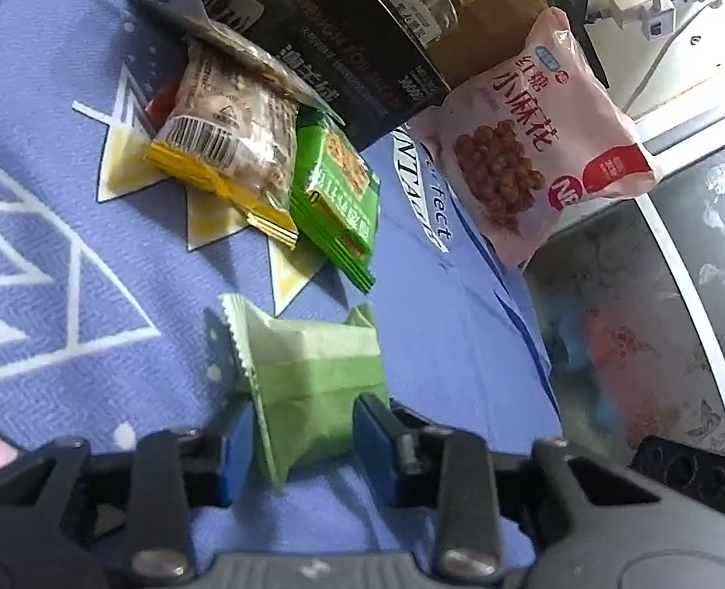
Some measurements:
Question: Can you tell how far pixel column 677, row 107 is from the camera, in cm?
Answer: 68.2 cm

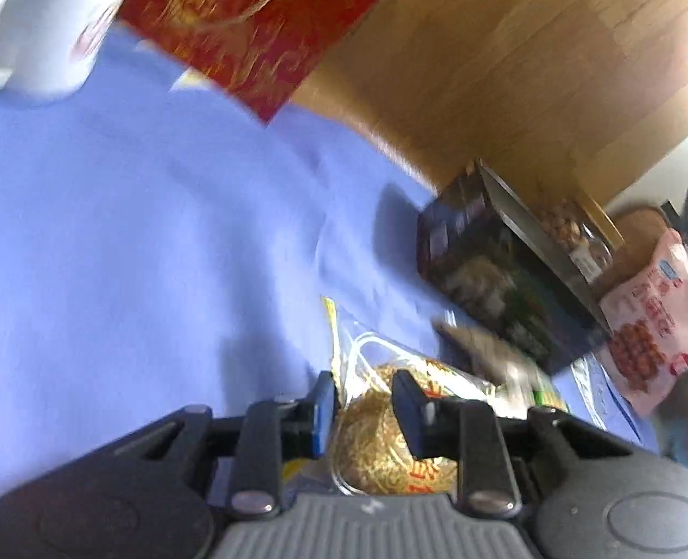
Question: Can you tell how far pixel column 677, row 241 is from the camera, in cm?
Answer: 45.5 cm

